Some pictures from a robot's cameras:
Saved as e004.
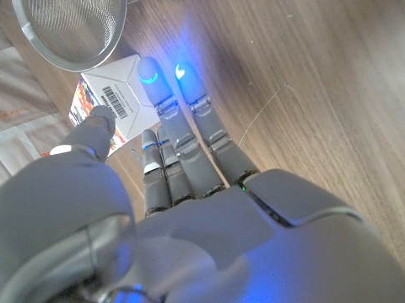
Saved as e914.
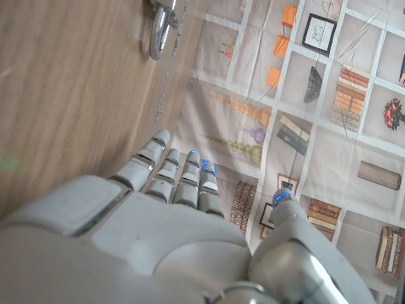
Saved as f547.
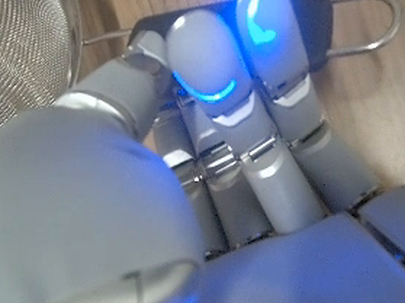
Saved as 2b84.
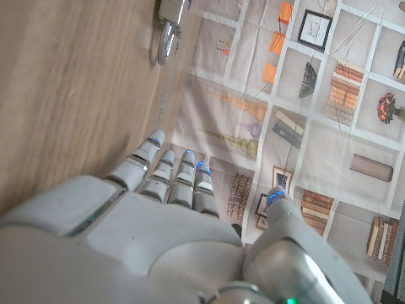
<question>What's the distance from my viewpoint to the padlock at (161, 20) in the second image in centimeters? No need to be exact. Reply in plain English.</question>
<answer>17 centimeters, roughly.</answer>
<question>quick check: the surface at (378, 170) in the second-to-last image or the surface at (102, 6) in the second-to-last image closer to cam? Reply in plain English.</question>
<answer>The surface at (378, 170) in the second-to-last image is the nearer one.</answer>
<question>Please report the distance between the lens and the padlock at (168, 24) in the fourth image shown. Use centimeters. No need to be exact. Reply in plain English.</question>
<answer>Somewhere near 19 centimeters.</answer>
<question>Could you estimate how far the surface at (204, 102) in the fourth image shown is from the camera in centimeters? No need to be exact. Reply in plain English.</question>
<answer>Around 60 centimeters.</answer>
